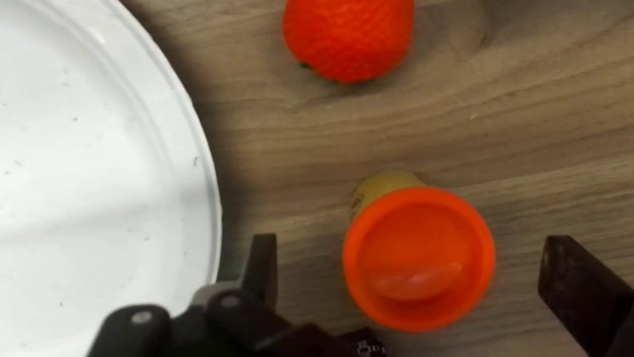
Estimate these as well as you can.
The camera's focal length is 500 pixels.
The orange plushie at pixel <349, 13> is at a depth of 15.4 cm.
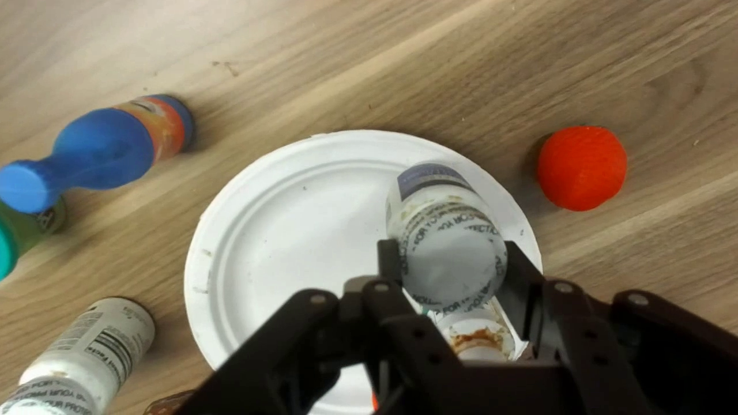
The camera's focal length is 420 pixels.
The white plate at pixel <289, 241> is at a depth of 26.4 cm.
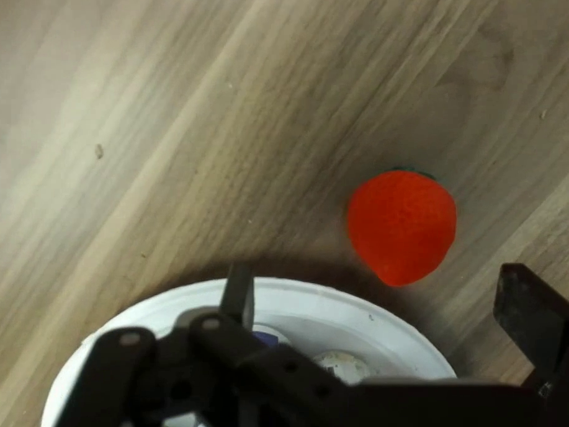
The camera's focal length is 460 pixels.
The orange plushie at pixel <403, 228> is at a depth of 17.1 cm.
